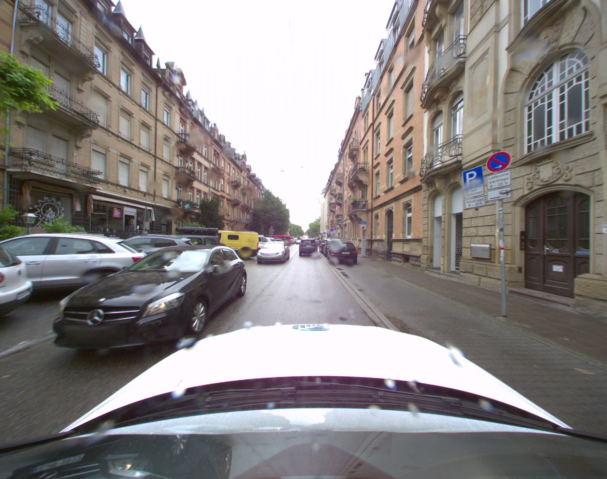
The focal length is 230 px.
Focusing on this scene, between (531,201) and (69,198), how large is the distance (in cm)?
2161

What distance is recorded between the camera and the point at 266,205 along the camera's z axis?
177 ft

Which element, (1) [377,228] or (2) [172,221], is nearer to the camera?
(1) [377,228]

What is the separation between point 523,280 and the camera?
6.24 m

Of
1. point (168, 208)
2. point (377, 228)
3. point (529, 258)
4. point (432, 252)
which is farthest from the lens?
point (168, 208)

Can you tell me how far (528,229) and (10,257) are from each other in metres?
11.9

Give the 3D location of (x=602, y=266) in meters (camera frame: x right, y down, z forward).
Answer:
(5.56, 0.52, 4.28)

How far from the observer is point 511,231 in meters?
6.40

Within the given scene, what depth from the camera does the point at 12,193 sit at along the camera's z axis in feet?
35.8

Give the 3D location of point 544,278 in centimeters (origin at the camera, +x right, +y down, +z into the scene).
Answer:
(596, 99, 572)

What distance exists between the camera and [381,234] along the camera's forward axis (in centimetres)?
1730

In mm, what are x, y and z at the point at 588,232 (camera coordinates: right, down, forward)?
(5780, -111, 4679)

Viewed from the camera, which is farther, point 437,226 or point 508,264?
point 437,226

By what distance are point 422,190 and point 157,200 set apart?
2248cm

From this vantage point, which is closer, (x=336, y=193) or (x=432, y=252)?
(x=432, y=252)

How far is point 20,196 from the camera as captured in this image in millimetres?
11253

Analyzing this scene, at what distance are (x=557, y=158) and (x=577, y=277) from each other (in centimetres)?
267

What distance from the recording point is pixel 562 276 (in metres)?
5.34

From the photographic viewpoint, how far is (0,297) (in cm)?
354

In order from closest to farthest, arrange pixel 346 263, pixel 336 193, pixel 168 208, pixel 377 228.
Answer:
pixel 346 263 < pixel 377 228 < pixel 168 208 < pixel 336 193

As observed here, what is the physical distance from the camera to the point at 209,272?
4211mm

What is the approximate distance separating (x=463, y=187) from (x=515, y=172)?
2.38 meters

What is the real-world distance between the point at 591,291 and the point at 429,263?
20.1 ft
